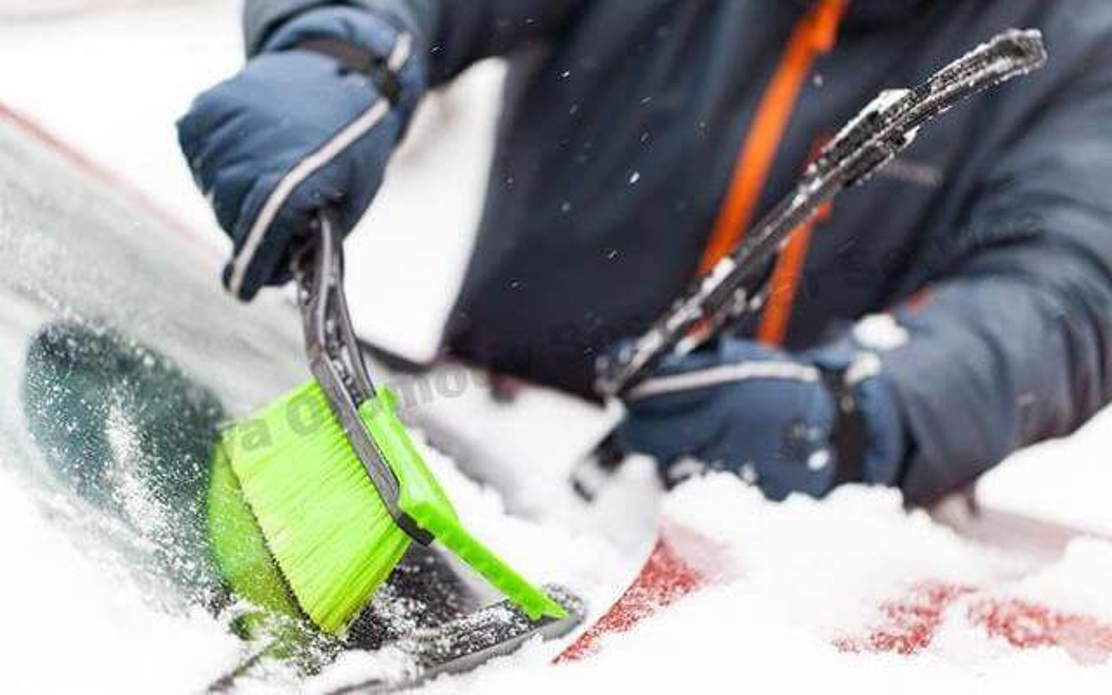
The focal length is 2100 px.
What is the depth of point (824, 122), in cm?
162.1
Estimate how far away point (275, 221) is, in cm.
133.8
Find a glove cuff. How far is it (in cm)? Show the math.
Position in the image: (864, 416)
Endpoints: (845, 343), (881, 485)
Span in pixels = √((881 - 845)² + (485 - 343)²) = 146 px
Real span ≈ 10.3 cm
Depth = focal length · real span / span in pixels = 2100 · 10.3 / 146 = 148.2 cm
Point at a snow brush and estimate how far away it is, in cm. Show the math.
Position in the image: (334, 482)
Endpoints: (320, 214), (362, 610)
Span in pixels = √((362 - 320)² + (610 - 214)²) = 398 px
Real span ≈ 21.8 cm
Depth = focal length · real span / span in pixels = 2100 · 21.8 / 398 = 115.0 cm
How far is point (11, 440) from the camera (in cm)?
108.9
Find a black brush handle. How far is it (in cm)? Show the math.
Position in the image: (343, 358)
Endpoints: (318, 212), (419, 542)
Span in pixels = √((419 - 318)² + (542 - 212)²) = 345 px
Real span ≈ 20.1 cm
Depth = focal length · real span / span in pixels = 2100 · 20.1 / 345 = 122.3 cm
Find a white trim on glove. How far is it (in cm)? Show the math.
Position in the image: (311, 169)
Endpoints: (228, 287), (412, 37)
Span in pixels = √((412 - 228)² + (287 - 37)²) = 310 px
Real span ≈ 20.2 cm
Depth = focal length · real span / span in pixels = 2100 · 20.2 / 310 = 136.8 cm
